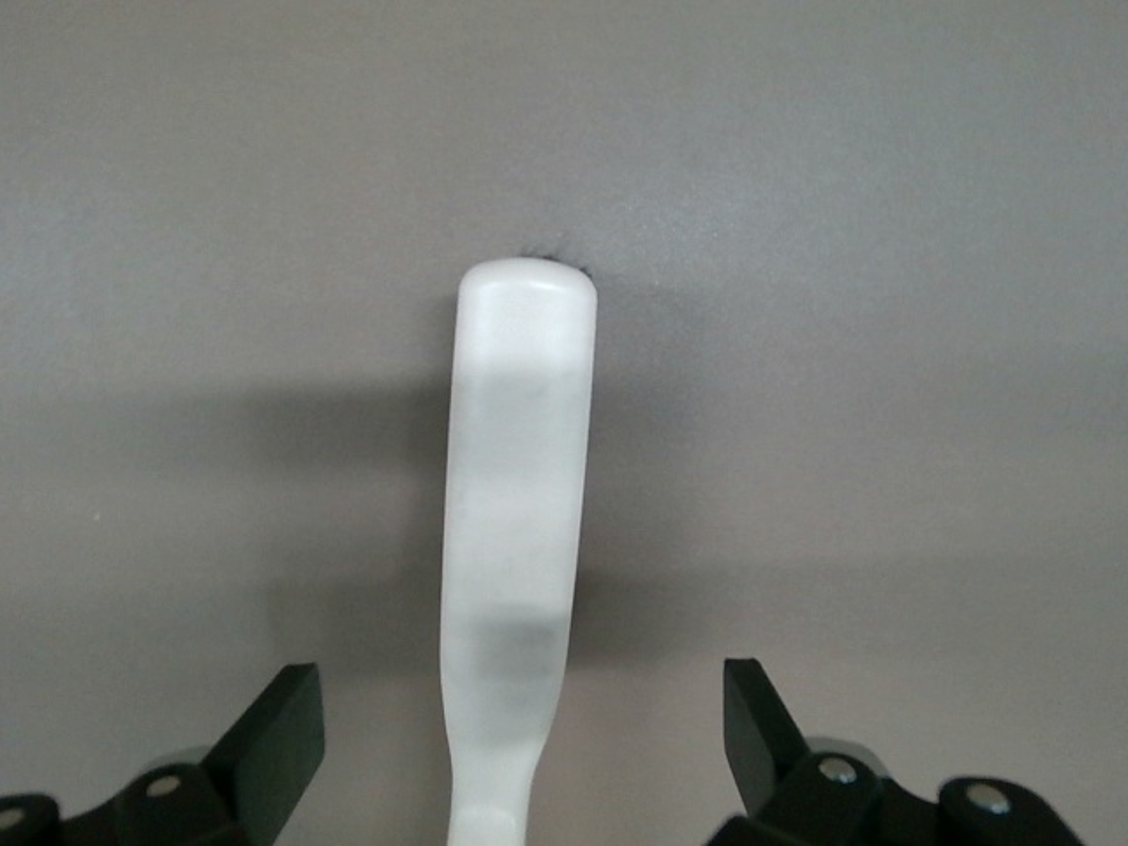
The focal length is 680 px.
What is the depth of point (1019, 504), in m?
0.24
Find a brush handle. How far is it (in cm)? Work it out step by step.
Position in the image: (526, 309)
Opposite edges: (445, 549), (575, 557)
Size in pixels = √((575 − 445)² + (557 − 549)²) = 130 px
Physical size ≈ 3.7 cm
Depth = focal length × physical size ÷ size in pixels = 680 × 3.7 ÷ 130 = 19.4 cm
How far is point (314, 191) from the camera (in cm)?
22.7
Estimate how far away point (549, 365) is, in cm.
18.3
